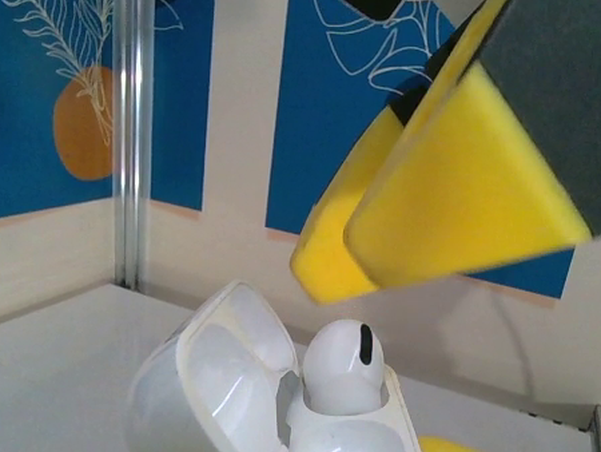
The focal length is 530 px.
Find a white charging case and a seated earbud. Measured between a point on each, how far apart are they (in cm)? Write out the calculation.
White charging case: at (223, 429), depth ≈ 6.0 cm
Seated earbud: at (345, 357), depth ≈ 8.9 cm
Offset across the image ≈ 1.4 cm
Depth offset = 8.9 − 6.0 = 2.9 cm
Distance = √(offset across the image² + depth offset²) = √(1.4² + 2.9²) = 3.2 cm
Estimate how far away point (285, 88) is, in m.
0.714
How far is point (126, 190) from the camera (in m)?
0.820
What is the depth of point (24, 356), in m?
0.593
